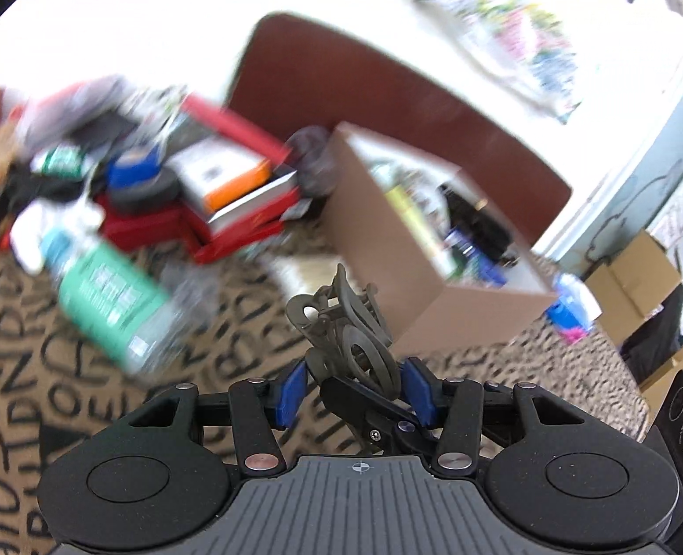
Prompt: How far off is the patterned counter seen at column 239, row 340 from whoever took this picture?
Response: The patterned counter seen at column 239, row 340 sits about 0.272 metres away.

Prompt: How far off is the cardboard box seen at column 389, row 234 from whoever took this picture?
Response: The cardboard box seen at column 389, row 234 sits about 0.320 metres away.

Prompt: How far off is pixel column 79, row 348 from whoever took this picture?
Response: Pixel column 79, row 348 sits about 0.189 metres away.

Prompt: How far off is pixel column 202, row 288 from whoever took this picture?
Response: Pixel column 202, row 288 sits about 0.286 metres away.

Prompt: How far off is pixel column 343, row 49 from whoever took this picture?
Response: Pixel column 343, row 49 sits about 0.364 metres away.

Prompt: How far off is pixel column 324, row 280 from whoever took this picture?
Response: Pixel column 324, row 280 sits about 0.337 metres away.

